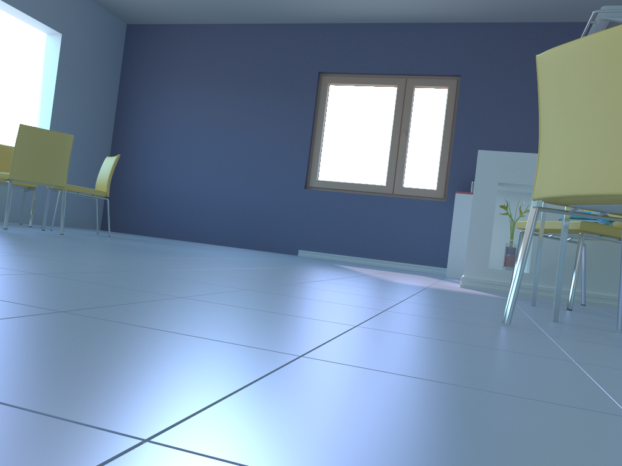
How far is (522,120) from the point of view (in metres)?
5.13

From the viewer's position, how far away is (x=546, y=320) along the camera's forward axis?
1678 mm

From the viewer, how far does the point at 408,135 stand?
548 cm

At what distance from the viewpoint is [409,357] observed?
2.62 ft

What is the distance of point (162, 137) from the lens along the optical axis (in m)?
6.25

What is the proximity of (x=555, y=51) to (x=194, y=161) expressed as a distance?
519 cm

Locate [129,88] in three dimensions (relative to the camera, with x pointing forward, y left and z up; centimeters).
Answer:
(642, 217, 173)

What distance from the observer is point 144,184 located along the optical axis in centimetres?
629

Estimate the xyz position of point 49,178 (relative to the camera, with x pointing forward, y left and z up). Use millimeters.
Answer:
(3692, 1792, 373)

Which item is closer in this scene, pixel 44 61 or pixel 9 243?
pixel 9 243

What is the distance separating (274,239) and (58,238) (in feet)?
9.47

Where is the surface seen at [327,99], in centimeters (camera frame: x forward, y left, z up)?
(576, -17, 143)

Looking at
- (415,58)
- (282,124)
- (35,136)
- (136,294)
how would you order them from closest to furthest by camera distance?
(136,294) < (35,136) < (415,58) < (282,124)

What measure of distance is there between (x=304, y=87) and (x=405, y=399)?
550 centimetres

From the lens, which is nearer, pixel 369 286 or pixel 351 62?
pixel 369 286

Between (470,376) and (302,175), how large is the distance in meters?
5.09

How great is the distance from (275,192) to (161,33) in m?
2.41

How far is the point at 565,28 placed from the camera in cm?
506

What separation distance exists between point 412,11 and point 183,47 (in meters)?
2.67

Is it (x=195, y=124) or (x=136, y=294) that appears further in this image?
(x=195, y=124)

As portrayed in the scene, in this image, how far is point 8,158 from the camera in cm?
480

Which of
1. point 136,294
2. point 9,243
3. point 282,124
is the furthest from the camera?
point 282,124

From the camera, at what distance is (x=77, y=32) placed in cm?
573
